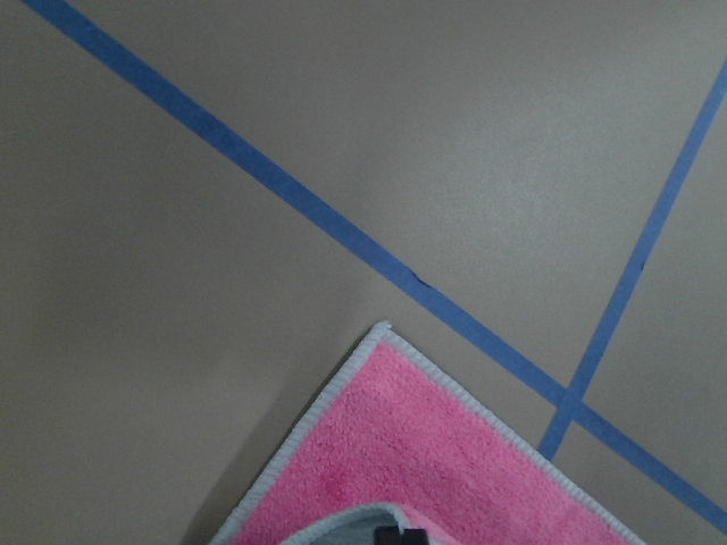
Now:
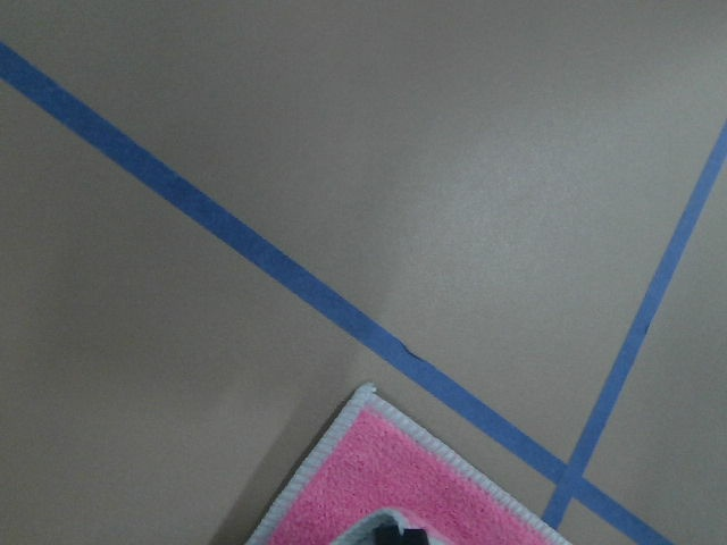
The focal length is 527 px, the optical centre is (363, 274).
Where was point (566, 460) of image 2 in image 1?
[566, 385]
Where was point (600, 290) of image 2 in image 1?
[598, 227]
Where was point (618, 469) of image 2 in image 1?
[616, 395]
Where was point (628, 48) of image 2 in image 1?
[625, 0]
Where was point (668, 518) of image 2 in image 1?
[664, 443]
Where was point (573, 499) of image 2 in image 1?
[572, 421]
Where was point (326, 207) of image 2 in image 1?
[340, 142]
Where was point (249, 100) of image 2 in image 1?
[268, 42]
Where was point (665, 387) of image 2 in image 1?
[660, 321]
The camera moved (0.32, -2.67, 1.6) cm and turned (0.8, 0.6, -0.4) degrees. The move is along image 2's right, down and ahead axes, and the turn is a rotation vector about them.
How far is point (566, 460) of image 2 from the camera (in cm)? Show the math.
In image 1: (566, 385)
Lens distortion: small
With the camera's turn undone = (566, 385) rotated by (-0.8, -0.6, 0.4) degrees = (559, 394)
Disparity in y = 394 - 460 = -66 px
Pixels from centre = 394 - 274 = 120 px
Depth = (focal length * move down - pixels from centre * move ahead) / disparity = (527 * (-2.67) - 120 * 1.6) / (-66) = (-1407.09 - 192) / (-66) = -1599.09 / (-66) = 24.2 cm
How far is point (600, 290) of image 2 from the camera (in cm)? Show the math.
In image 1: (598, 227)
Lens distortion: small
With the camera's turn undone = (598, 227) rotated by (-0.8, -0.6, 0.4) degrees = (591, 236)
Disparity in y = 236 - 290 = -54 px
Pixels from centre = 236 - 274 = -38 px
Depth = (focal length * move down - pixels from centre * move ahead) / disparity = (527 * (-2.67) - (-38) * 1.6) / (-54) = (-1407.09 - (-60.8)) / (-54) = -1346.29 / (-54) = 24.9 cm
